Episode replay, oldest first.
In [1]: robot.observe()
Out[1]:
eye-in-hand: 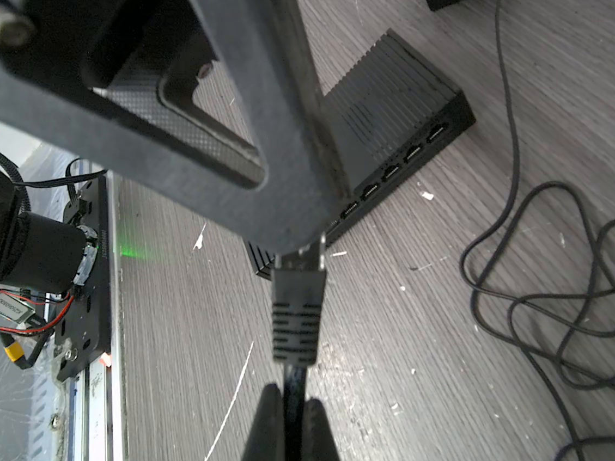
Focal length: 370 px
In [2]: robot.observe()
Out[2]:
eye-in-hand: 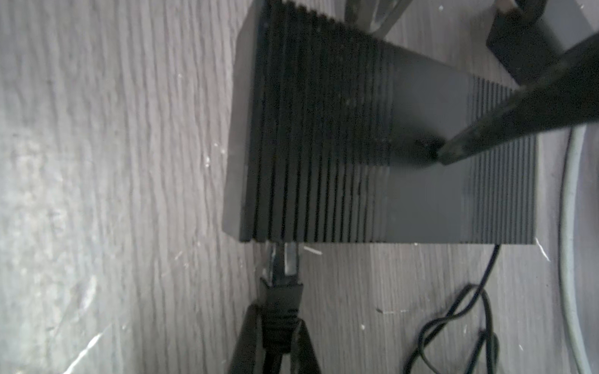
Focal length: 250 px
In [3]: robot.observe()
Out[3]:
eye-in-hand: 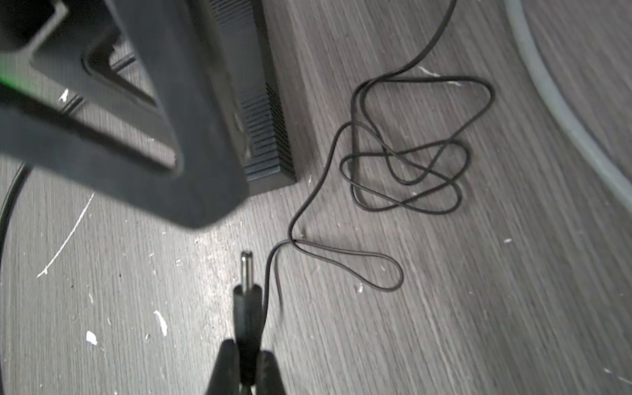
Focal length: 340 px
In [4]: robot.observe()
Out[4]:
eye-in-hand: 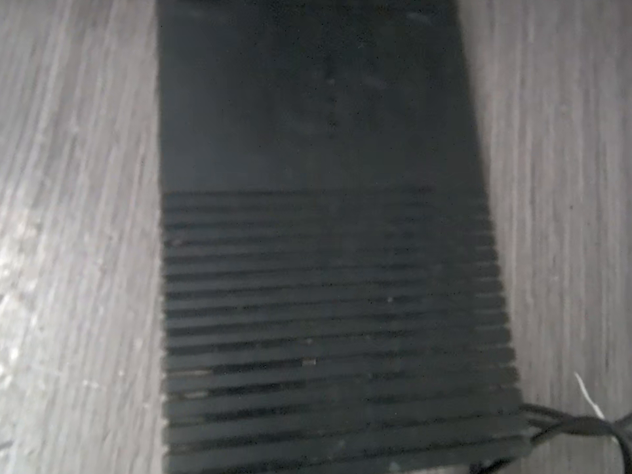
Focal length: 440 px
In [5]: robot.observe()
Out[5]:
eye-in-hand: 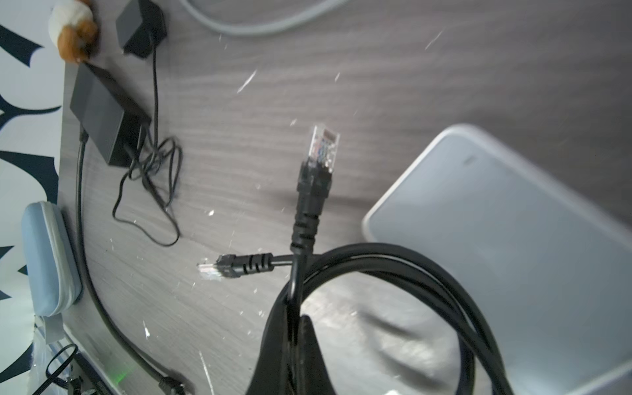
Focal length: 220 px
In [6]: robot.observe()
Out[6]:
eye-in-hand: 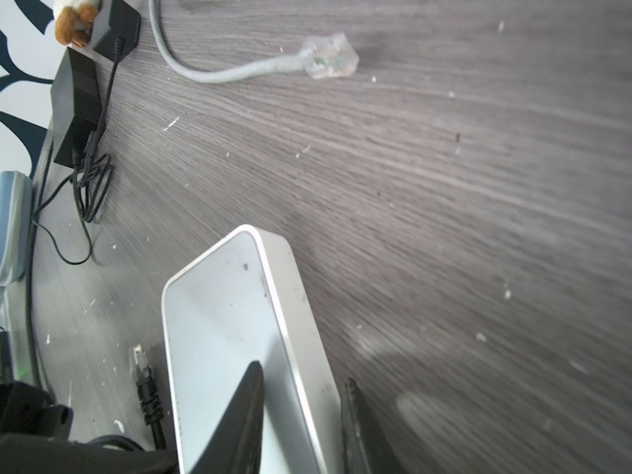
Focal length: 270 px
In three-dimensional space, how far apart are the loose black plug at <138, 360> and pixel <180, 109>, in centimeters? ~17.4 cm
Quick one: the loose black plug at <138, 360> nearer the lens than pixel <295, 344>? no
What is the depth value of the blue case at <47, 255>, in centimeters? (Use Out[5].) ~34.2 cm
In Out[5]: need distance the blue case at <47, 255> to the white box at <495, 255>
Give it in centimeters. ~54.3 cm
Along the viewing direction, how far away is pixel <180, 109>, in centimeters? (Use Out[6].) ~20.2 cm
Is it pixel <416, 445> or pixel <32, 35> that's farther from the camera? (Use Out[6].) pixel <32, 35>
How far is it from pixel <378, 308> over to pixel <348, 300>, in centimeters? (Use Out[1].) ~1.8 cm
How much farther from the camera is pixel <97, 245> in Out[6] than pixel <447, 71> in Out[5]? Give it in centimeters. 13.2 cm
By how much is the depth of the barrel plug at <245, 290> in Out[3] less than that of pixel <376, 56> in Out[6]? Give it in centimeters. 2.5 cm
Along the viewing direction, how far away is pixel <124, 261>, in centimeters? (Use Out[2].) ~7.8 cm
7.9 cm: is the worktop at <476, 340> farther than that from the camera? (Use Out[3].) yes
